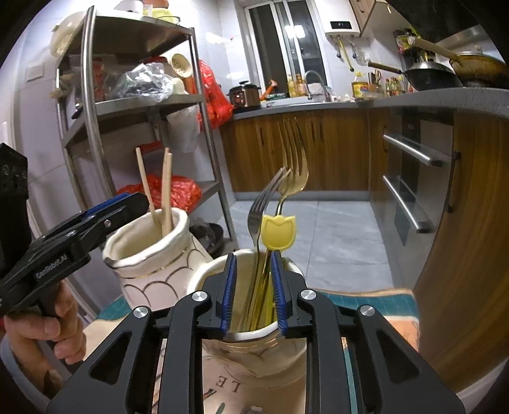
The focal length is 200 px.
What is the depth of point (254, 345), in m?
0.09
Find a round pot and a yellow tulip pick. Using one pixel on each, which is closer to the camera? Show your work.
Round pot: pixel (260, 358), depth ≈ 9.6 cm
Yellow tulip pick: pixel (278, 231), depth ≈ 13.1 cm
Depths: 9.6 < 13.1
Answer: round pot
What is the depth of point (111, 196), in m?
0.42
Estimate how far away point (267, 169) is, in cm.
159.5
